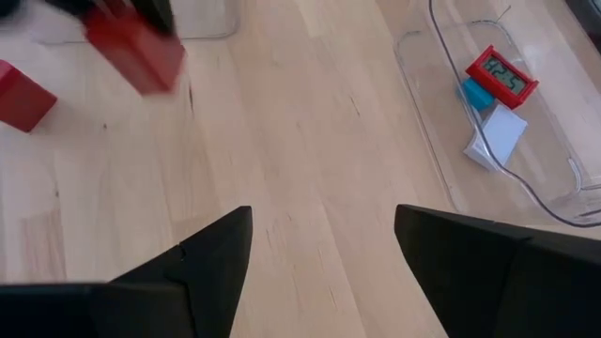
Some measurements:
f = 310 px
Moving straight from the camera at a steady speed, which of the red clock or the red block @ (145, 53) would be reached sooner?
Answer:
the red block
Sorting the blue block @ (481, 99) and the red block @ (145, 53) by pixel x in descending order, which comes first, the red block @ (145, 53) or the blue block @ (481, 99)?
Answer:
the blue block
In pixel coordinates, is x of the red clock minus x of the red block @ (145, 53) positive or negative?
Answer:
positive
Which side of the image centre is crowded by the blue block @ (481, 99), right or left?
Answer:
right
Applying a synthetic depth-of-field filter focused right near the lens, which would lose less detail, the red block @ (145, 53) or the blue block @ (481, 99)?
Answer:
the red block
